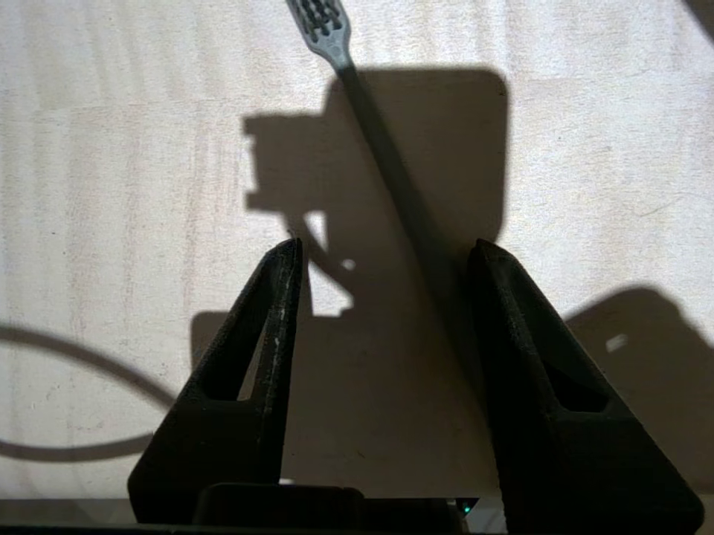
Input: How do the point at x=353, y=26 and the point at x=73, y=339 compare, which is closer to the camera?
Output: point at x=353, y=26
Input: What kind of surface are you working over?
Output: I'm working over a flat, pale surface with a light wood grain.
Input: how about the counter located at x=53, y=186, is it farther than 27 centimeters from the camera
(Y/N)
Output: N.
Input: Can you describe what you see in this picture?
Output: My two black gripper fingers are open above a pale wood-grain surface, where a long, thin grey utensil-like object lies partly in a large dark shadow.
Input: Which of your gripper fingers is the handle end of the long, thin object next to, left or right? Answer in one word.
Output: Right
